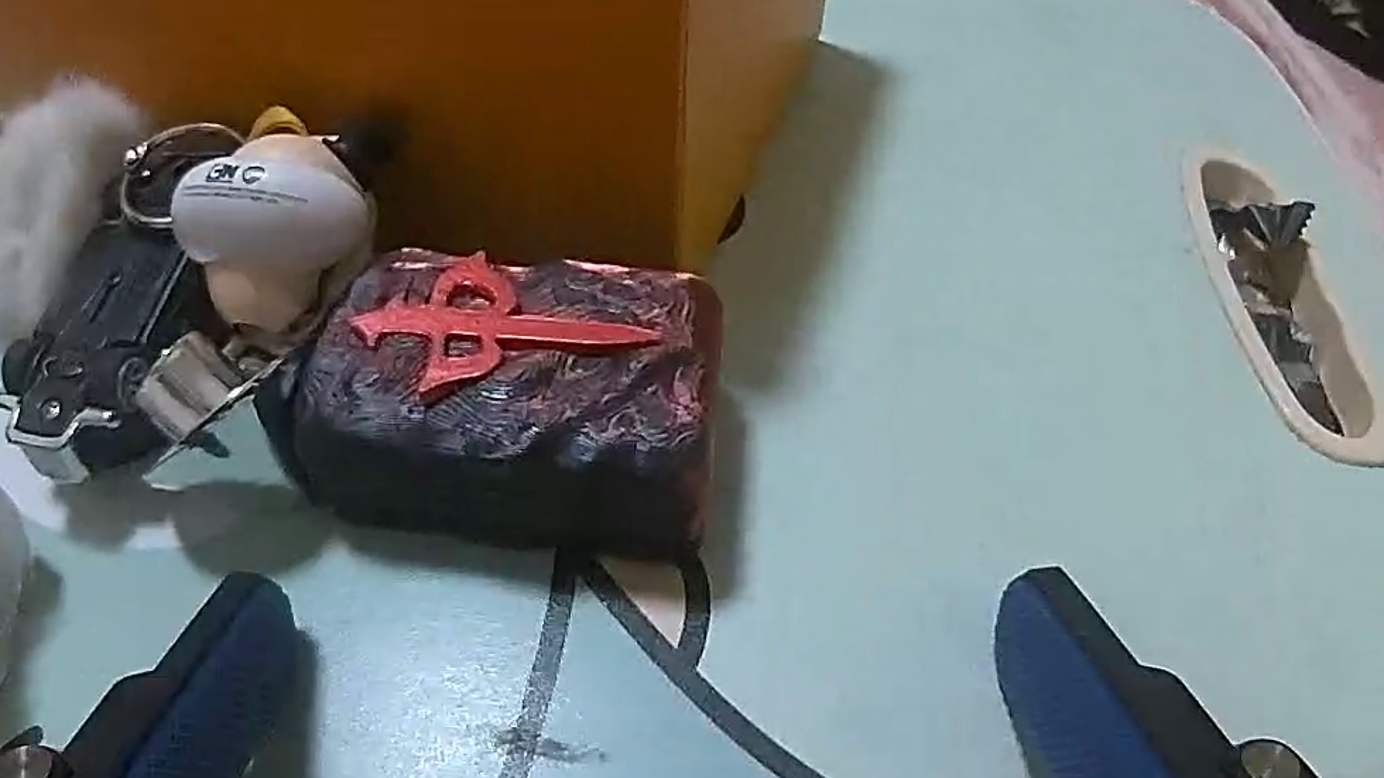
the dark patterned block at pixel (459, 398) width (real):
4.0cm
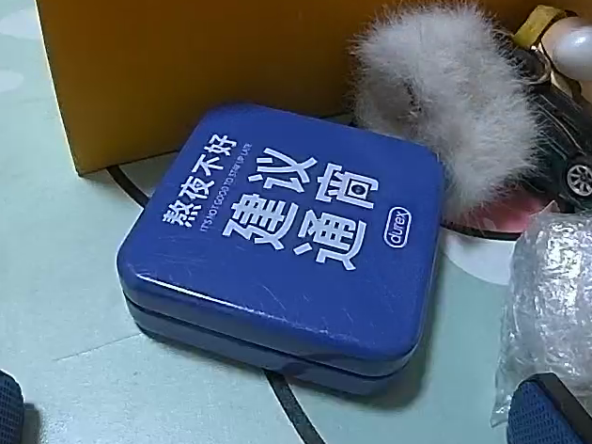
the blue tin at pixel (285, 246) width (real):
6.3cm
